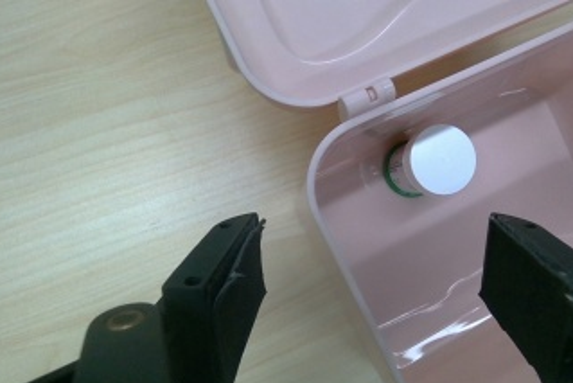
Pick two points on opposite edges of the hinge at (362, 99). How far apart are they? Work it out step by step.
True span ≈ 2.0 cm
Edge pixels: (340, 109), (393, 87)
Apparent span = √((393 - 340)² + (109 - 87)²) = 57 px
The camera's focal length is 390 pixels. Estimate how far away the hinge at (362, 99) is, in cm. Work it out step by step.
Distance from the camera = focal length × true span / apparent span = 390 × 2.0 / 57 = 13.7 cm
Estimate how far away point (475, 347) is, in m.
0.27
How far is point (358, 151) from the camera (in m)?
0.27
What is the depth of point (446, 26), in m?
0.17
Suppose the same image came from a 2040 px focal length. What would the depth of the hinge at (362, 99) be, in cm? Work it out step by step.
Distance from the camera = focal length × true span / apparent span = 2040 × 2.0 / 57 = 71.6 cm
